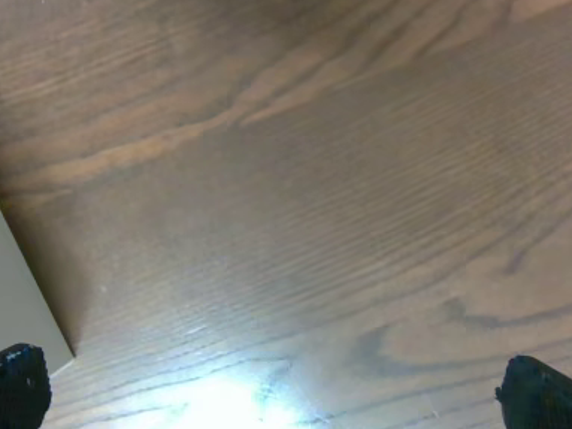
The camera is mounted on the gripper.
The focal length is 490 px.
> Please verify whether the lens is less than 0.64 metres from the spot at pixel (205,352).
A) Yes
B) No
A
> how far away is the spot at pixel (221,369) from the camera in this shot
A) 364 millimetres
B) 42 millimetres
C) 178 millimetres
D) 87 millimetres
A
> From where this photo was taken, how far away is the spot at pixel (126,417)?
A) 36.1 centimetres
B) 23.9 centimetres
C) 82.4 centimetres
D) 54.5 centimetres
A
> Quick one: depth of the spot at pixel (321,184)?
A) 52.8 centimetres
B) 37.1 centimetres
B
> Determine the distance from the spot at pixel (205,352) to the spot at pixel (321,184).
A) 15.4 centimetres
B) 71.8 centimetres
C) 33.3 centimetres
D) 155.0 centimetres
A
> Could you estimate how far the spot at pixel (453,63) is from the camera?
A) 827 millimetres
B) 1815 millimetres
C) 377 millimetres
C
